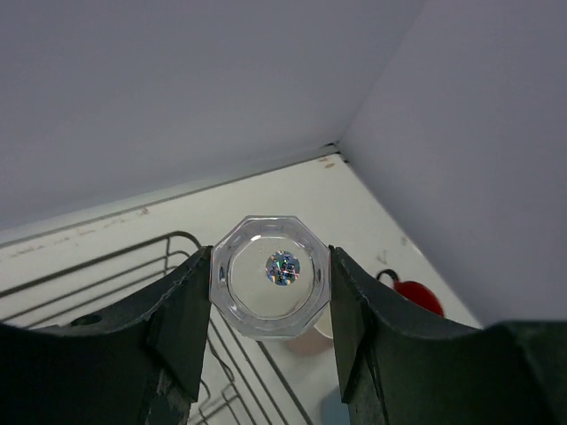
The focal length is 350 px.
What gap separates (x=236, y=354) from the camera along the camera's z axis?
0.462m

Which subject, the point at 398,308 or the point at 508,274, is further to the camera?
the point at 508,274

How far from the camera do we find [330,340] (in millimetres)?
409

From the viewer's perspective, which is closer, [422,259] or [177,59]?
[177,59]

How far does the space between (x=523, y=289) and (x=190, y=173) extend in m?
0.636

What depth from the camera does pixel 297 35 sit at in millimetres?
499

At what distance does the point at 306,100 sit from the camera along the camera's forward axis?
641 millimetres

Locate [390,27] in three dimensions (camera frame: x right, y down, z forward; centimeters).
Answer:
(18.0, -33.3, 60.9)

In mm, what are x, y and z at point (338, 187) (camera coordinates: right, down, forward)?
(107, -60, 742)

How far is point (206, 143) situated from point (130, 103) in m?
0.162

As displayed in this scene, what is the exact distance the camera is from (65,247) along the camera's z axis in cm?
46.5

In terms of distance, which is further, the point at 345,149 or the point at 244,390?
the point at 345,149

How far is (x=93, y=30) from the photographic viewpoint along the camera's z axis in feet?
1.109

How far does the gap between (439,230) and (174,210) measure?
20.79 inches

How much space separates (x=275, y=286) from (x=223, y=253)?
2.6cm

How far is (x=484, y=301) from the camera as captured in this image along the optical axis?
0.682 metres

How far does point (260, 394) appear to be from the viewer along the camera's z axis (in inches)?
17.42
